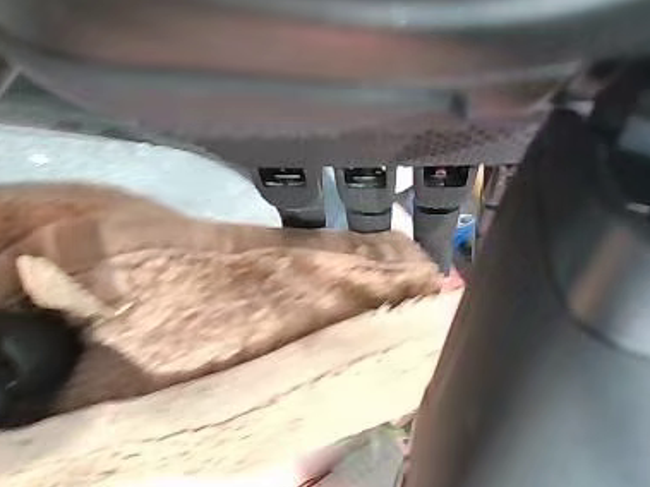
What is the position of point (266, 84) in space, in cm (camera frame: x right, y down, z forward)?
(-0.6, -1.8, 6.4)

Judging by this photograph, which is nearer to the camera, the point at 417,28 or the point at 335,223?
the point at 417,28

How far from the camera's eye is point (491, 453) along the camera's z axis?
2.41 inches

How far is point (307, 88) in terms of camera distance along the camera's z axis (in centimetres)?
6.4

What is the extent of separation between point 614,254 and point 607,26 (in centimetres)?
2.3

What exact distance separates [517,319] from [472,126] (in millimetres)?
28

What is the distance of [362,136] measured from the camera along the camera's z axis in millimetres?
82

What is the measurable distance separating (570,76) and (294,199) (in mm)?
83

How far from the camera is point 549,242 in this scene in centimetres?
5.5

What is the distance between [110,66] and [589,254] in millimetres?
57

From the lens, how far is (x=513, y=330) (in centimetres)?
5.9

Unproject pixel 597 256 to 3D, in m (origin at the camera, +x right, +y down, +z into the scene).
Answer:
(0.028, 0.001, 0.051)

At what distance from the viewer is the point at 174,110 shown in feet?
0.23

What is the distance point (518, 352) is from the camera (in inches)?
2.27

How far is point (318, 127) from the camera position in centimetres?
7.2

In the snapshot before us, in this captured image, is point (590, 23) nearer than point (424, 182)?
Yes

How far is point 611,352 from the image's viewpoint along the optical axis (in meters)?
0.05

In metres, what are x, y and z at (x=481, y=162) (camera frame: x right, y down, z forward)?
(0.028, -0.014, 0.091)

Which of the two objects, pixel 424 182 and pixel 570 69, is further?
pixel 424 182
